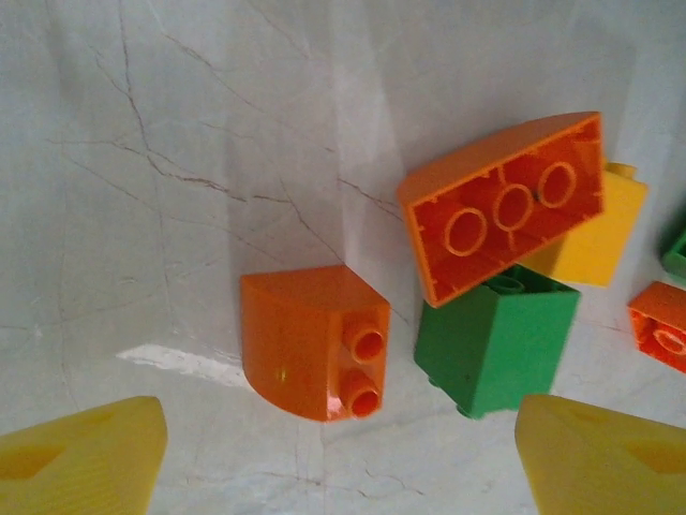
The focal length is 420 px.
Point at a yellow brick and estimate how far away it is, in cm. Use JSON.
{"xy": [607, 231], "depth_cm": 14.2}
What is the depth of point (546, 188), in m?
0.12
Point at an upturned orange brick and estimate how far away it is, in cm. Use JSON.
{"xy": [504, 203], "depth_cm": 11.8}
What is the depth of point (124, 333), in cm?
10.8
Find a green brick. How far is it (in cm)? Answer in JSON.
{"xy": [492, 343], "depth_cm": 11.5}
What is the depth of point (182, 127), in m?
0.10
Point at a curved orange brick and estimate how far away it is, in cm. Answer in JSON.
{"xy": [306, 343], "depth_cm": 10.0}
